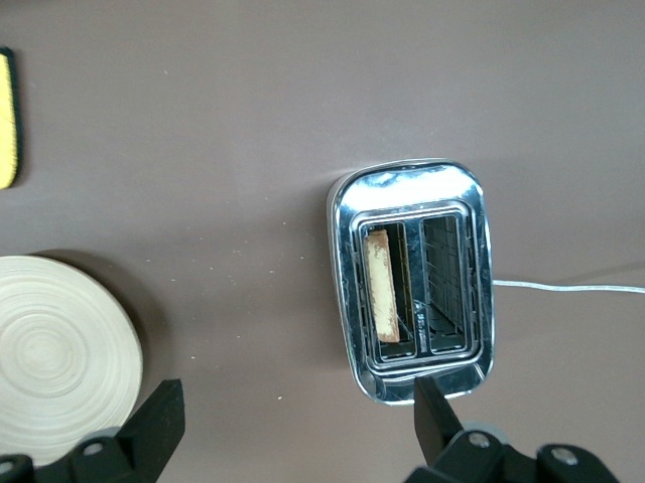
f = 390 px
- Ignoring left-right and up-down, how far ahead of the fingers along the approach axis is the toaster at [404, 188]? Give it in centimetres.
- 21.8 cm
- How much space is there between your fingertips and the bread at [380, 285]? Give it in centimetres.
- 24.3 cm
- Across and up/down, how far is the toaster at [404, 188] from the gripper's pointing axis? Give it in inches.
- 3.5 in to the right, 3.4 in up
